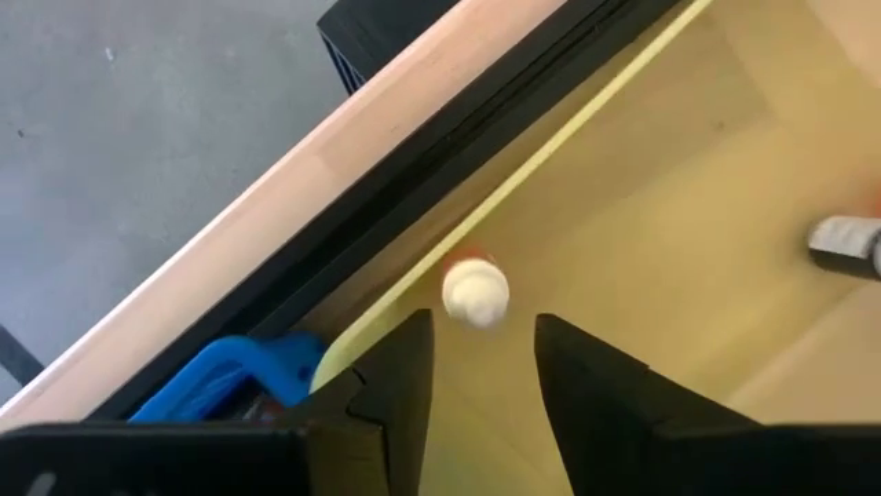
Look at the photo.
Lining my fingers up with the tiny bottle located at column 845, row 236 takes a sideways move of 11.6 centimetres right.
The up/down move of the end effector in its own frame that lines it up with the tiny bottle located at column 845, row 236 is 1.3 centimetres up.
